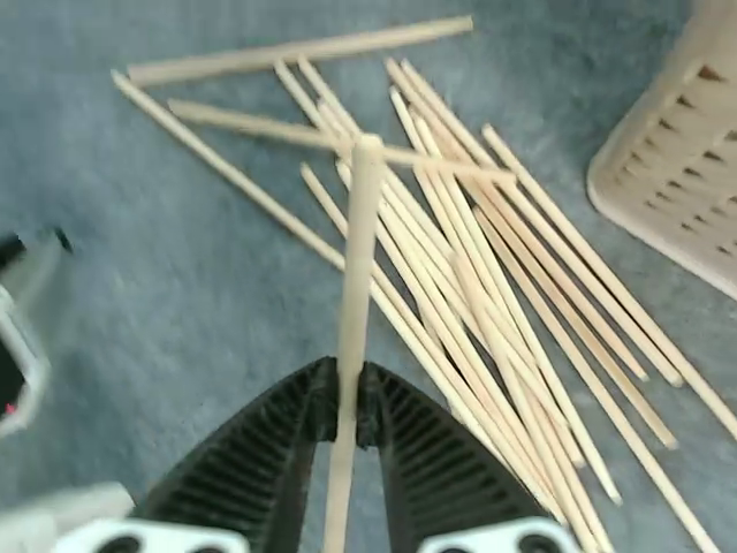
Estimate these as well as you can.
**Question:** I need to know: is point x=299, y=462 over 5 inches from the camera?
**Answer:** no

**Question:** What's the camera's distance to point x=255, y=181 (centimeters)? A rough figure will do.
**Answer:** That's 28 centimeters.

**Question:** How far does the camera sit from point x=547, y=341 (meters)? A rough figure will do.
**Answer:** Point x=547, y=341 sits about 0.24 meters away.

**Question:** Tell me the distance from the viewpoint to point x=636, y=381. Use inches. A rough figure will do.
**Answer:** Looks like 9 inches.

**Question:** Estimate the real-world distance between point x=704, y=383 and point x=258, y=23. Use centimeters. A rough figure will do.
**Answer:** Somewhere around 28 centimeters.

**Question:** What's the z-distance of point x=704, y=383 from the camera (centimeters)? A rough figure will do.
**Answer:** Depth: 22 centimeters.

